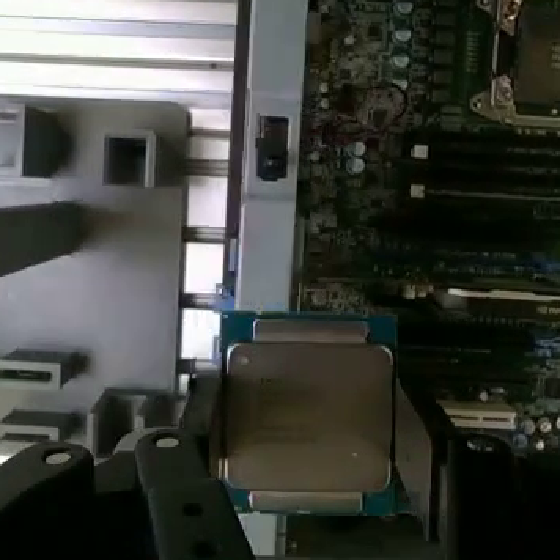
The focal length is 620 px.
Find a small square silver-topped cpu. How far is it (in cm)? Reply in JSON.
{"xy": [307, 405], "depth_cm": 15.8}
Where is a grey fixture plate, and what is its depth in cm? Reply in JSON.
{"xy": [104, 302], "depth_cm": 36.4}
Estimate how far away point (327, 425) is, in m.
0.158
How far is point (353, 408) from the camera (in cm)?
15.8
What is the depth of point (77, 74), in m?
0.365
